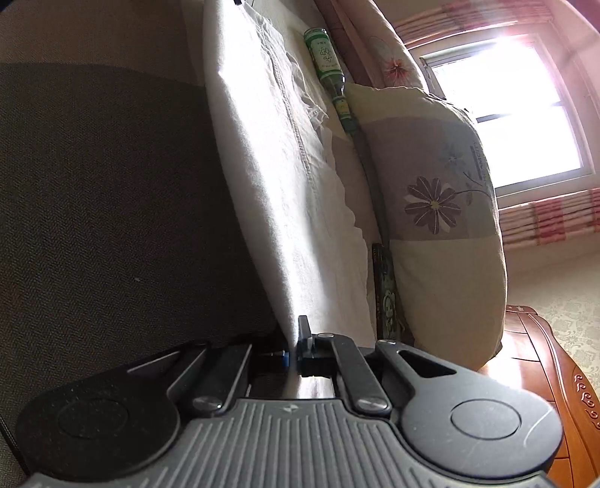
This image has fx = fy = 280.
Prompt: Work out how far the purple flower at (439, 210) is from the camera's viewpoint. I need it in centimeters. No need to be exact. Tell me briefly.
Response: The depth of the purple flower at (439, 210) is 44 cm.

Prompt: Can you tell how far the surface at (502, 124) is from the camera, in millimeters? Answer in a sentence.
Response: Seen from the camera, the surface at (502, 124) lies at a depth of 1772 mm.

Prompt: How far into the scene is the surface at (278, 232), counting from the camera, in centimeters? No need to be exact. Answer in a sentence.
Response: The camera is separated from the surface at (278, 232) by 14 cm.

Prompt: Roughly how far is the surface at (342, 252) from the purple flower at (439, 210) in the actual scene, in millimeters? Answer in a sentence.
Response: The vector from the surface at (342, 252) to the purple flower at (439, 210) has a length of 255 mm.

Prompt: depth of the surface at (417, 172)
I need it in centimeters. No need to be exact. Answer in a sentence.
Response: The surface at (417, 172) appears at a camera distance of 45 cm.

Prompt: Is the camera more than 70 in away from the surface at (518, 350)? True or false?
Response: False

